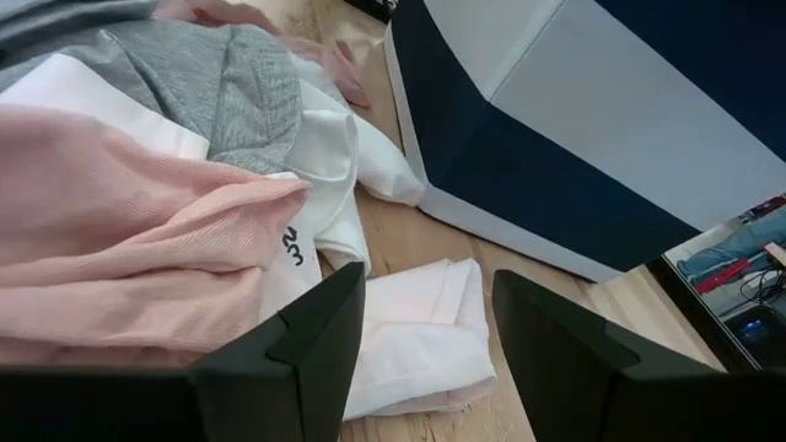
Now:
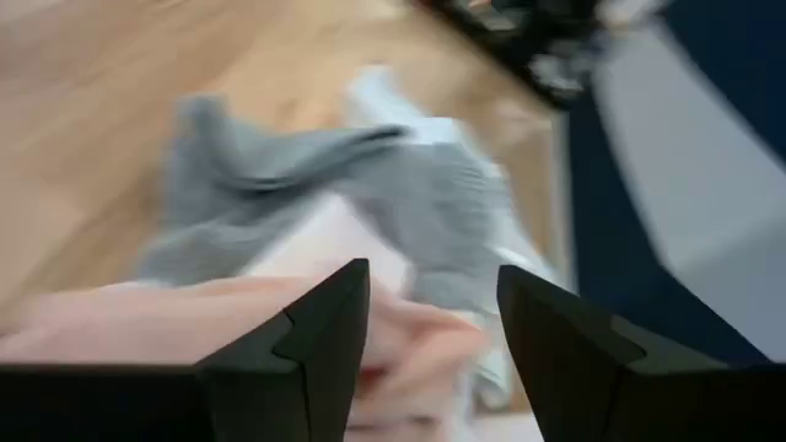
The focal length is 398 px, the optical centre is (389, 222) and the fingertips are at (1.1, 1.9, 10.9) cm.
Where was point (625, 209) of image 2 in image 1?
[450, 68]
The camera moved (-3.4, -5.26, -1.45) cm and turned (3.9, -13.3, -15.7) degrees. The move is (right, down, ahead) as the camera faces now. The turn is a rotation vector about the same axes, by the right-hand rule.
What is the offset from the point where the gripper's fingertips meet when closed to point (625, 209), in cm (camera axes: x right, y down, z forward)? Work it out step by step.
Match in image 1: (450, 68)
Lens distortion: small
Corrected for the turn = (450, 68) rotated by (-3.9, 13.3, 15.7) degrees = (585, 124)
Disparity in y = 124 - 209 = -85 px
Pixels from centre = 124 - 222 = -98 px
Depth = (focal length * move down - pixels from centre * move ahead) / disparity = (398 * (-5.26) - (-98) * (-1.45)) / (-85) = (-2093.48 - 142.1) / (-85) = -2235.58 / (-85) = 26.3 cm
Right of the camera: about 15.8 cm
Down from the camera: about -0.9 cm
From the fingertips = (right, down, depth) - fingertips = (15.8, -0.9, 26.3) - (1.1, 1.9, 10.9) = (14.7, -2.8, 15.4) cm
Between the fingers? no
